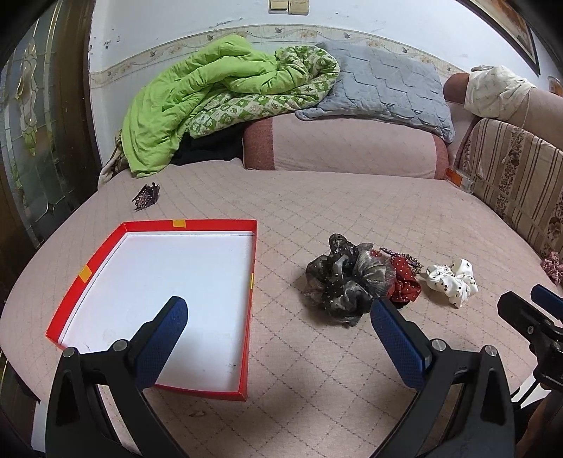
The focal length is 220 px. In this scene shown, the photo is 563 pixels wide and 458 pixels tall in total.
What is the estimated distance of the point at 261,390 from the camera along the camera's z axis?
160 millimetres

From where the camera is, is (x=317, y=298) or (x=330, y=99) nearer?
(x=317, y=298)

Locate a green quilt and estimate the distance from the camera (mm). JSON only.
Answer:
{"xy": [211, 95], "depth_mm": 635}

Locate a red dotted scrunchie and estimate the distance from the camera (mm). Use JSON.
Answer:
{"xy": [405, 278], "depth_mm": 222}

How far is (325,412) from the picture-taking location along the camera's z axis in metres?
0.14

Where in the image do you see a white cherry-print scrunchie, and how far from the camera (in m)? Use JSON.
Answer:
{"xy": [452, 280], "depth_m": 0.211}

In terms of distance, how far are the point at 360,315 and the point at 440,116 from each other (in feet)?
2.92

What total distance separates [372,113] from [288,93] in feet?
0.98

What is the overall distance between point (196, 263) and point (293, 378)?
0.667 feet

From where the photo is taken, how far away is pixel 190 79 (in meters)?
0.55

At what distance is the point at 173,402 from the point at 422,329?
0.28 meters

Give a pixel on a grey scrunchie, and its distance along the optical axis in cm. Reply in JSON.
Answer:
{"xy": [347, 278], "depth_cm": 20.6}

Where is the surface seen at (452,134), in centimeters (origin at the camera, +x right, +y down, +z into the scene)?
(72.6, -42.4, 61.4)

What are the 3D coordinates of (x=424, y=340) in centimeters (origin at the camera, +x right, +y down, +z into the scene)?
(5.6, 4.1, 6.3)

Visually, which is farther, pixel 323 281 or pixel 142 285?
pixel 142 285

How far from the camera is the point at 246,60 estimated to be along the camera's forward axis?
0.58 metres

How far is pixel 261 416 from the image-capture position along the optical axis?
0.14 m

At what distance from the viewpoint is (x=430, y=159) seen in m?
0.65

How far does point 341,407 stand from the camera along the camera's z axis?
0.471 ft

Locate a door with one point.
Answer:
(32, 141)

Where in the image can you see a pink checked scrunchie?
(554, 268)

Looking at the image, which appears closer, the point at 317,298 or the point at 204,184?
the point at 317,298

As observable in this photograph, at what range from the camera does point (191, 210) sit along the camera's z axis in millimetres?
429
